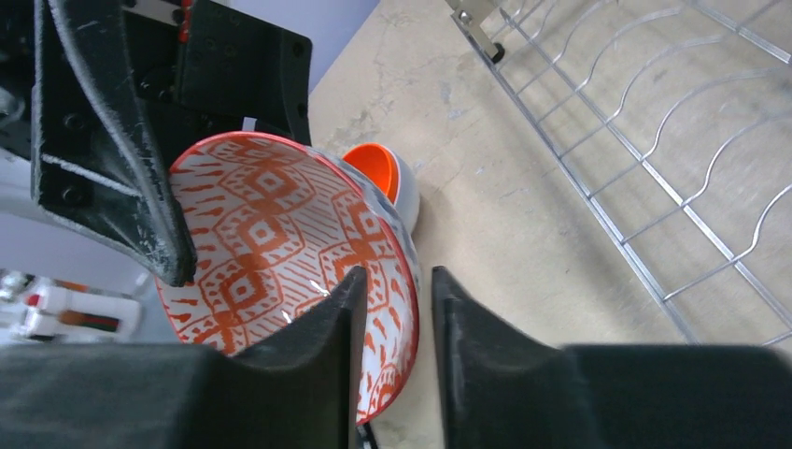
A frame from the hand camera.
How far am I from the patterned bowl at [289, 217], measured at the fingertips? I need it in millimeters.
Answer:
60
